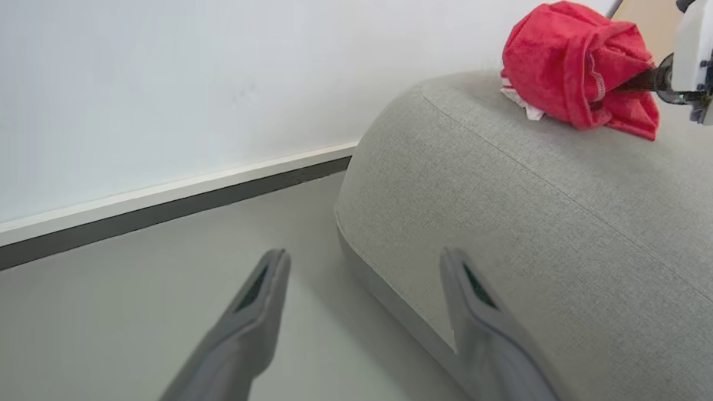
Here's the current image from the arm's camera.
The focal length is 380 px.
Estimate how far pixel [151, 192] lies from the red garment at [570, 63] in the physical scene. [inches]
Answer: They're about 21.5 inches apart.
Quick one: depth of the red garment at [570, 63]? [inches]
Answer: Around 13.9 inches.
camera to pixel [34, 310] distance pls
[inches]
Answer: It's roughly 17.1 inches from the lens.
